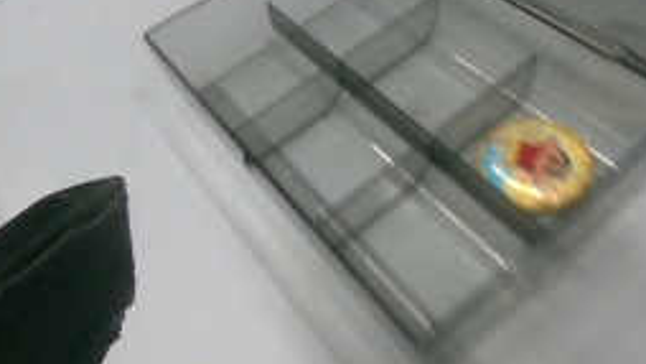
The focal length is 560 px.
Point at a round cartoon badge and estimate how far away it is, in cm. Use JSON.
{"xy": [535, 161], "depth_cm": 22.2}
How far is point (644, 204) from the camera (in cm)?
21.0
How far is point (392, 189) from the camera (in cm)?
22.7
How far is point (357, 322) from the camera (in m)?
0.20
